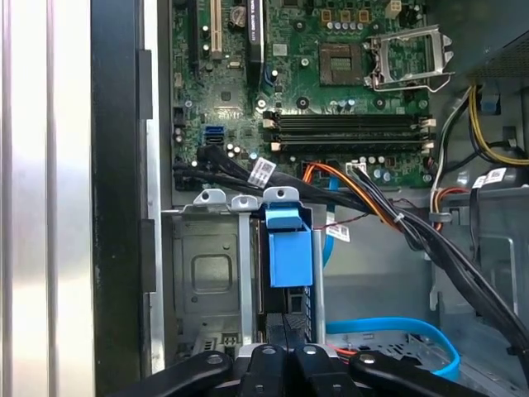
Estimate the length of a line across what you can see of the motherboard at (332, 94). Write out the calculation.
Physical size ≈ 24.2 cm
Opposite edges: (173, 94), (428, 94)
Size in pixels = 428 − 173 = 255 px
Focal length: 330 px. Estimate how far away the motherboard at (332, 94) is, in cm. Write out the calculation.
Depth = focal length × physical size ÷ size in pixels = 330 × 24.2 ÷ 255 = 31.3 cm
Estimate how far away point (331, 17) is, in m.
0.313
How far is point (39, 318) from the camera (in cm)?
29.6
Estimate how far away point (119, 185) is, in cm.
13.7
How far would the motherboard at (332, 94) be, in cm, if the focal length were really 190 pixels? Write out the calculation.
Depth = focal length × physical size ÷ size in pixels = 190 × 24.2 ÷ 255 = 18.0 cm
